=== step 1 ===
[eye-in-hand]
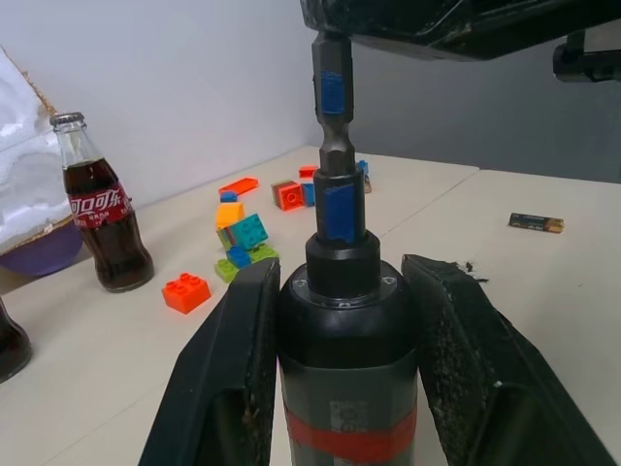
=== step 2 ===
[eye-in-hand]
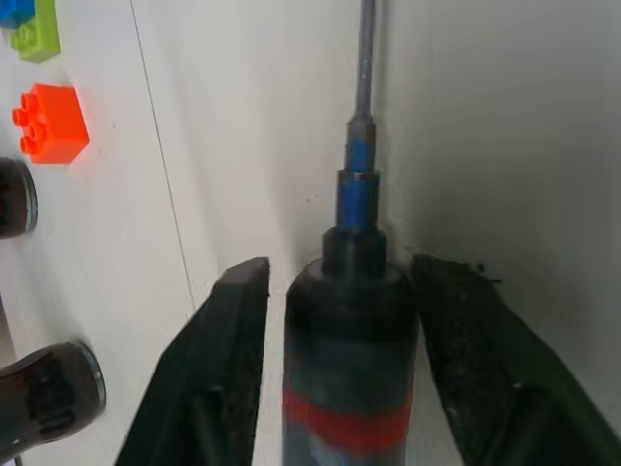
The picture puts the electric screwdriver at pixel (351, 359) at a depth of 8 cm.
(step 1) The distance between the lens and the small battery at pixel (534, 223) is 40 cm.
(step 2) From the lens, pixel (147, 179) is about 18 cm away.
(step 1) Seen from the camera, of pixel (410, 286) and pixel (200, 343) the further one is pixel (410, 286).
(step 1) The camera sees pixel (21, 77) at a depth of 42 cm.
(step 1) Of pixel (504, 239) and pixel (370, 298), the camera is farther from pixel (504, 239).
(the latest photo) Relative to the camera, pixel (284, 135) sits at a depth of 12 cm.
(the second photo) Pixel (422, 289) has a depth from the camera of 9 cm.
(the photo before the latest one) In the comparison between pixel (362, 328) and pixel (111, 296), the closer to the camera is pixel (362, 328).
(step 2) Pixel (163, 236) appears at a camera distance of 18 cm.
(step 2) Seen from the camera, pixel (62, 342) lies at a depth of 26 cm.
